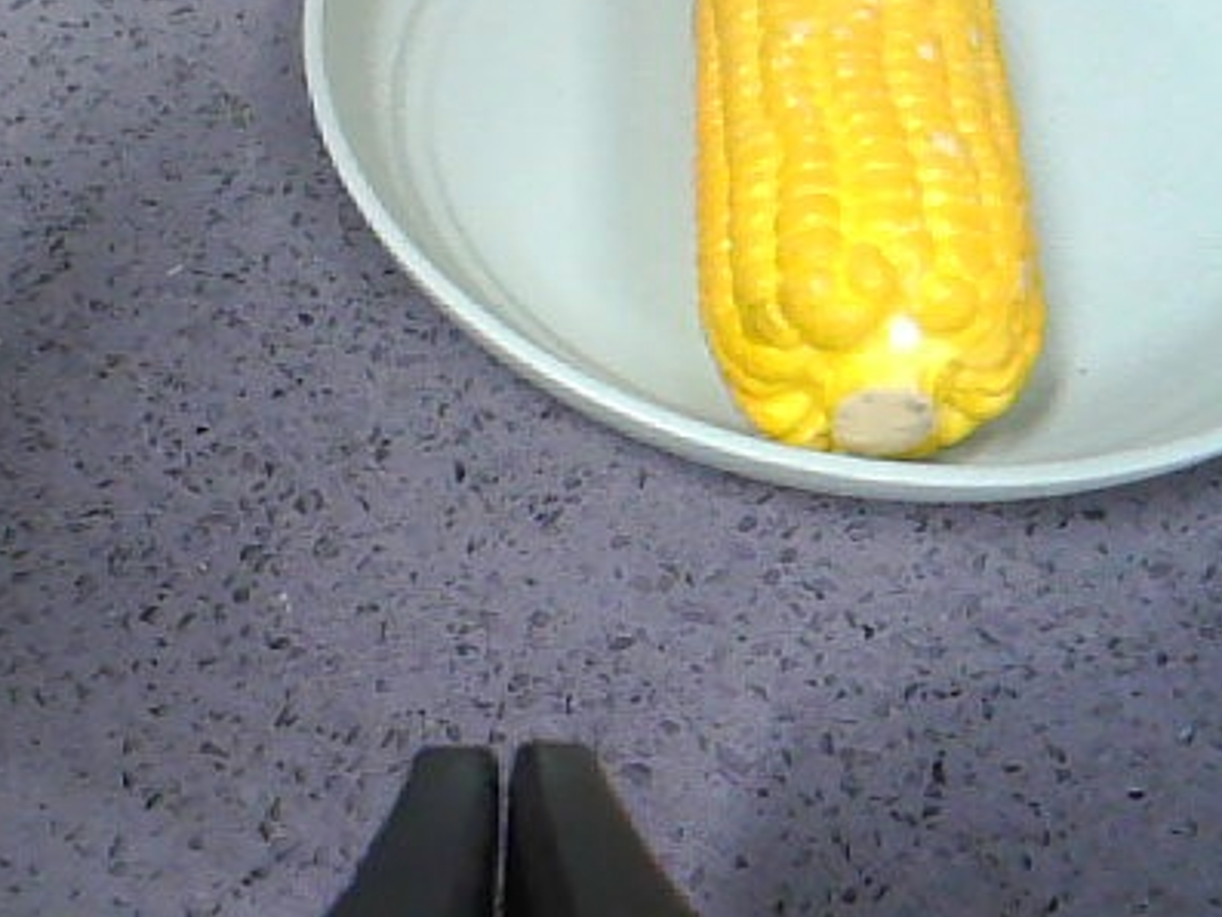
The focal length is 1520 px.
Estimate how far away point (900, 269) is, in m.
0.207
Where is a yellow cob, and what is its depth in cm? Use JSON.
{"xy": [866, 241], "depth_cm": 20.7}
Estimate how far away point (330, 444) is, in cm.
24.0
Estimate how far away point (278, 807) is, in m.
0.206
